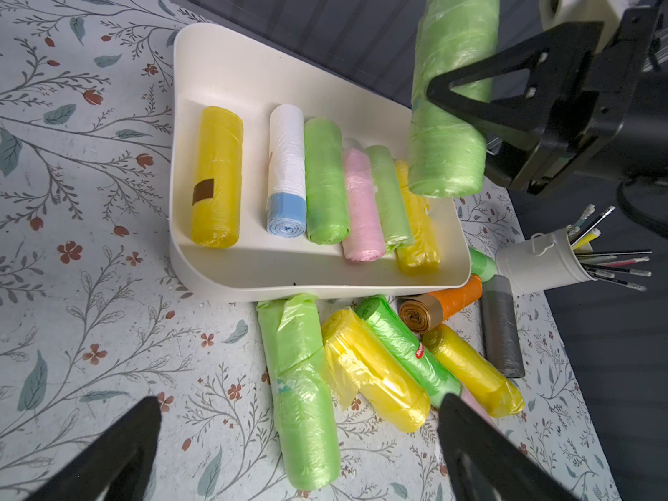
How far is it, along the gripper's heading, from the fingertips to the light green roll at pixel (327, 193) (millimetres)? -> 243 millimetres.
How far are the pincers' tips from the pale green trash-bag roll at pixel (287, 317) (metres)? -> 0.163 metres.
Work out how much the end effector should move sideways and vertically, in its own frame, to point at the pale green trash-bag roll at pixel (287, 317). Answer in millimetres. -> 8 millimetres to the left, 80 millimetres down.
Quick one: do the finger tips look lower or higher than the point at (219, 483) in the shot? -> Higher.
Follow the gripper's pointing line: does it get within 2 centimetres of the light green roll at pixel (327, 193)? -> No.
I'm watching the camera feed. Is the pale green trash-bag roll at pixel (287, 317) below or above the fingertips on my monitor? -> Above.
